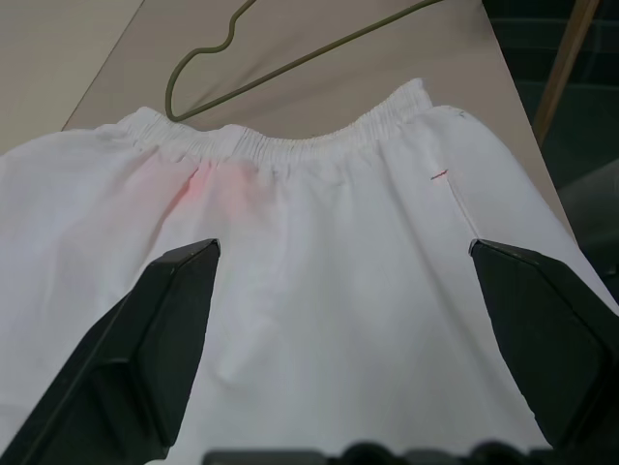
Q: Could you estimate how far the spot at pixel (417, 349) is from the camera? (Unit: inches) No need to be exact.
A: Looks like 7 inches.
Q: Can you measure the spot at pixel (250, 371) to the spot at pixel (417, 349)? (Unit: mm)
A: 76 millimetres
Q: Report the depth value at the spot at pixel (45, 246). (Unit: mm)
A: I'd say 245 millimetres.
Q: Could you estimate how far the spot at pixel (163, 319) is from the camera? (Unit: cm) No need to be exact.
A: About 7 centimetres.
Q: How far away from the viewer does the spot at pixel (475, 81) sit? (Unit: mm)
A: I'd say 272 millimetres.
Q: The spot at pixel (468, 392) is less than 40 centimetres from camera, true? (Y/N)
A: Y.
